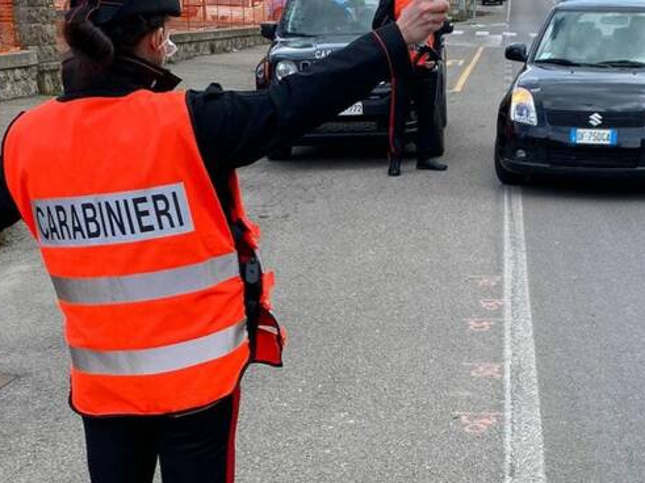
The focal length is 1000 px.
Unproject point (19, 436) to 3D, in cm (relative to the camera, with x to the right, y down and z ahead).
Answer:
(-130, 83, 426)

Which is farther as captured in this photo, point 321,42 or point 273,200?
point 321,42

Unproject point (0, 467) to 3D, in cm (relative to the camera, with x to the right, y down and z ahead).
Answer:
(-129, 91, 398)

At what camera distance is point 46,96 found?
1673 centimetres

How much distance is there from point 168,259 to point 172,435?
0.42 meters

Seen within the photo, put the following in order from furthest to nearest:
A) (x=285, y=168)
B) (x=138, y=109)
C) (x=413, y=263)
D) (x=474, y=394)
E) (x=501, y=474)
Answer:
1. (x=285, y=168)
2. (x=413, y=263)
3. (x=474, y=394)
4. (x=501, y=474)
5. (x=138, y=109)

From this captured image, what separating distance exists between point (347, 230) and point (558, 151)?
2.09m

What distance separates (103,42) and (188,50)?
925 inches

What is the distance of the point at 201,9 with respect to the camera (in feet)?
89.5

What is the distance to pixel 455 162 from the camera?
35.8 feet

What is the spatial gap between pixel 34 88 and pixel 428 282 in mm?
12064

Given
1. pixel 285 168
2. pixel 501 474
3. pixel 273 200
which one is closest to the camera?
pixel 501 474

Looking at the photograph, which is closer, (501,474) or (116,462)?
(116,462)

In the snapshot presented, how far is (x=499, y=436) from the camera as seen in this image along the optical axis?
4177mm

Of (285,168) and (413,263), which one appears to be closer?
(413,263)

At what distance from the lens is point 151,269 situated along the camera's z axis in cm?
214

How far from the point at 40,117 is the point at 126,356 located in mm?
561

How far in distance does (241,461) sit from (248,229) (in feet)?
6.27

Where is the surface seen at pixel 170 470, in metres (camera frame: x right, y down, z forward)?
(-0.34, 0.52, 2.26)

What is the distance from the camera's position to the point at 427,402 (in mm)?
4539

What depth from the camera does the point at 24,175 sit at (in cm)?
220

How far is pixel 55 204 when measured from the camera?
2181 mm

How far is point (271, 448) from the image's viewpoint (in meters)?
4.10
